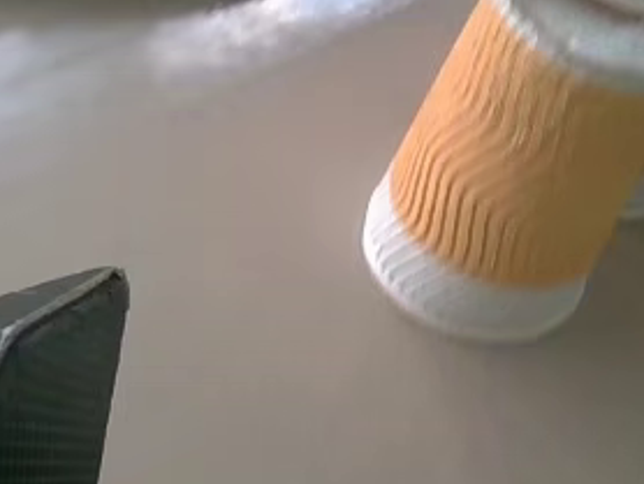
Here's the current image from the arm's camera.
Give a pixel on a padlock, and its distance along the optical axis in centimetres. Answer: Not in view.
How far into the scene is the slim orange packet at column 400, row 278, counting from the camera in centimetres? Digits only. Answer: No slim orange packet in this image.
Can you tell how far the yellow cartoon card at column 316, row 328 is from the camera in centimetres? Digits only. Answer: Can't see any yellow cartoon card.
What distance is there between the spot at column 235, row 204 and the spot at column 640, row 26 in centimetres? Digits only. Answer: 11.8
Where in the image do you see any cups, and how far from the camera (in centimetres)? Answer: column 527, row 177, 21.0 cm
